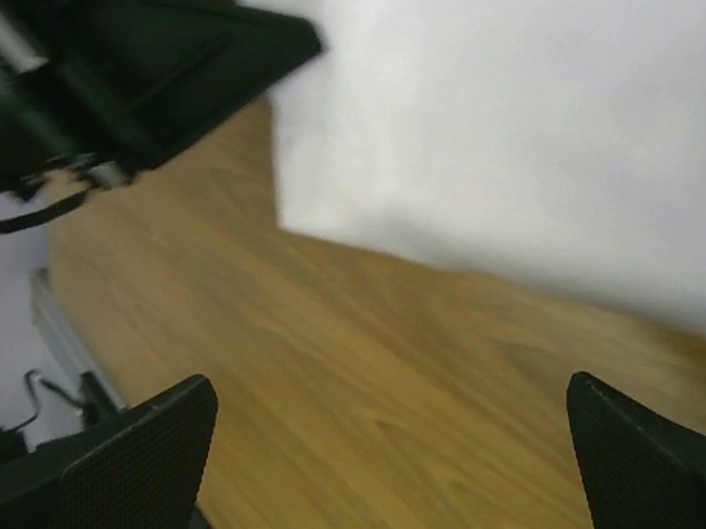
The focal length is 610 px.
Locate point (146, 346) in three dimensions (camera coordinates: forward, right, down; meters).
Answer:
(0.477, -0.156, 0.063)

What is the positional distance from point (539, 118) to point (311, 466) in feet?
0.724

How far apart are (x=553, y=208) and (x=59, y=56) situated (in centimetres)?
17.6

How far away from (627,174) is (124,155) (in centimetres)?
18.3

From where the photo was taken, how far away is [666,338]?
0.514ft

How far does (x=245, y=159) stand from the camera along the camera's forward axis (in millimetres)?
322

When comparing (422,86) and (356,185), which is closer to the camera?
(422,86)

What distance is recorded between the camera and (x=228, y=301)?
1.176 feet

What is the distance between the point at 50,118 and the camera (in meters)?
0.226

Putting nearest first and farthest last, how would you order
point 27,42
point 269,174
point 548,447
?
point 548,447
point 27,42
point 269,174

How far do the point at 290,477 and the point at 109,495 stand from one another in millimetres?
243

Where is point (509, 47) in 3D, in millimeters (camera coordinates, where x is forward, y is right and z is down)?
(164, 42, -58)

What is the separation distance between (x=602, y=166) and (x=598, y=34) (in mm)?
31

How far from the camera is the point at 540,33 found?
0.157m

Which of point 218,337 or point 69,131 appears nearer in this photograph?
point 69,131

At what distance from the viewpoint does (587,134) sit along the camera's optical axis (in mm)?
148

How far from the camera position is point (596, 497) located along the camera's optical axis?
118mm

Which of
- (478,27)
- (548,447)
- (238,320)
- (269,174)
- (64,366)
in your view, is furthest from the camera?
(64,366)

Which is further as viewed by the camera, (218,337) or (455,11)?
(218,337)

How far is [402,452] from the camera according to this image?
25.1 centimetres

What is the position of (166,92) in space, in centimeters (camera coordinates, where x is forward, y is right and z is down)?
(24.4, -7.0, -6.5)

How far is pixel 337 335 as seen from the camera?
278mm

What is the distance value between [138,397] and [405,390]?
0.336m
